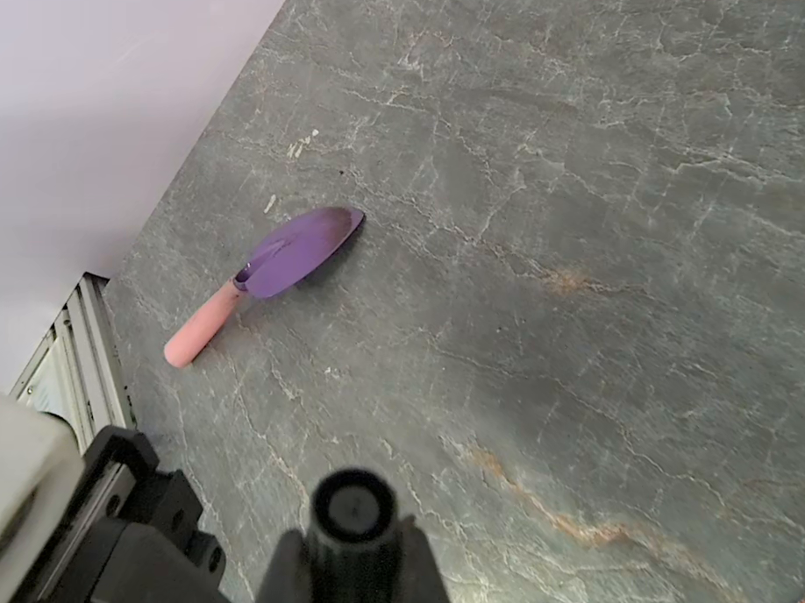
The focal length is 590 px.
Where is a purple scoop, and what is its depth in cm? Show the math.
Location: (304, 240)
Endpoints: (244, 291), (345, 207)
Size in pixels = sqrt((345 - 244)^2 + (291 - 207)^2) = 131 px
True size ≈ 9.5 cm
Distance from the camera = focal length * true size / size in pixels = 590 * 9.5 / 131 = 42.8 cm
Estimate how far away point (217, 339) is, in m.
0.498
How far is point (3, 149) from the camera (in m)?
0.578
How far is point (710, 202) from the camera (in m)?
0.280
